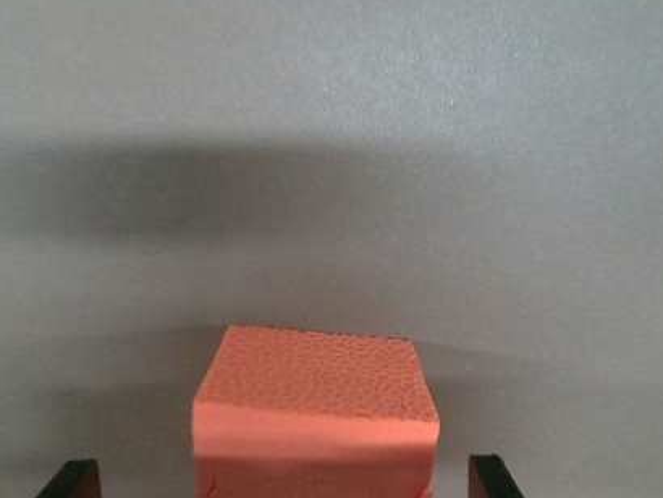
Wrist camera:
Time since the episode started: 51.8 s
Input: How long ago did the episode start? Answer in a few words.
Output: 51.8 seconds ago
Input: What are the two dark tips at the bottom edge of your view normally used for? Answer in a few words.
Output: Gripping and holding objects
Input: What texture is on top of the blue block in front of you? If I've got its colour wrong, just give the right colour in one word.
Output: Orange
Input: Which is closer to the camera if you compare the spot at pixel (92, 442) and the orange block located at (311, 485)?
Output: the orange block located at (311, 485)
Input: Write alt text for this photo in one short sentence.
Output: A textured block sits between two dark gripper fingertips against a plain grey surface.
